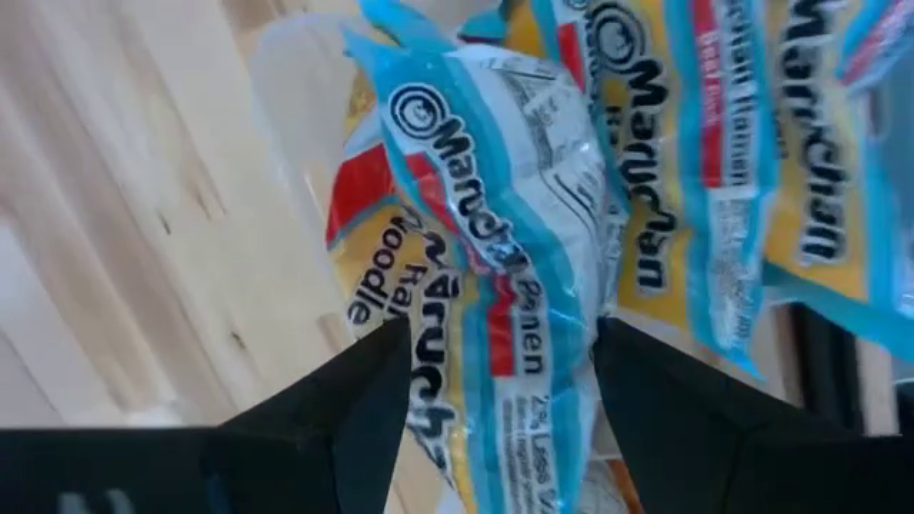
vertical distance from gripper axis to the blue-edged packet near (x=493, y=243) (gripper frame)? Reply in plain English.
In the tool frame, the up-or-down offset from the tool line to the blue-edged packet near (x=493, y=243) is 2.3 cm up.
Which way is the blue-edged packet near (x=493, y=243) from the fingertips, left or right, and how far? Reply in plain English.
The lateral move that lines the hand up with the blue-edged packet near (x=493, y=243) is 0.4 cm to the left.
